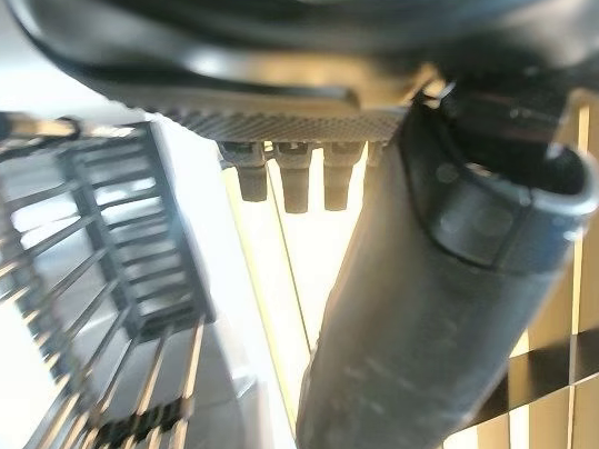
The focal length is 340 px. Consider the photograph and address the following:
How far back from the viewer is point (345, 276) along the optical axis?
0.220 feet

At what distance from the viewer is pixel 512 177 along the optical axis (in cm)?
4.9

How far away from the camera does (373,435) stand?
2.81 inches

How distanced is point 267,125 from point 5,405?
0.669 feet

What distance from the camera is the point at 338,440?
0.249ft

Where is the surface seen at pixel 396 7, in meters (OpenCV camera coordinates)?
(0.013, -0.028, 0.044)

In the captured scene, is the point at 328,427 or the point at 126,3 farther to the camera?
the point at 328,427

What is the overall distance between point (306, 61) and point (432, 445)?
3.05 inches

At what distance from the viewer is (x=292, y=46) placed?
0.163 ft

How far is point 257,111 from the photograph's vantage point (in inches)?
2.66

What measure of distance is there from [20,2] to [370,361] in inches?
3.12

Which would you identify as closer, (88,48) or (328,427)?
(88,48)

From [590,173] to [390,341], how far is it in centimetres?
4.2

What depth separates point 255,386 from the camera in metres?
0.434

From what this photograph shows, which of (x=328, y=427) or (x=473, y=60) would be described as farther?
(x=328, y=427)

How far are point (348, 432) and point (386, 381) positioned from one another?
0.063 ft

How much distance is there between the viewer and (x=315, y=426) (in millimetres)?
80

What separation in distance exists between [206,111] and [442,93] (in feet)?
0.146

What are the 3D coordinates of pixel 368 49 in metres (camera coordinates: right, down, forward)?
(0.010, -0.025, 0.049)

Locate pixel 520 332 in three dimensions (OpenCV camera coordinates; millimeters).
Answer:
(38, 19, 55)

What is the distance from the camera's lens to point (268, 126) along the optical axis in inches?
2.94
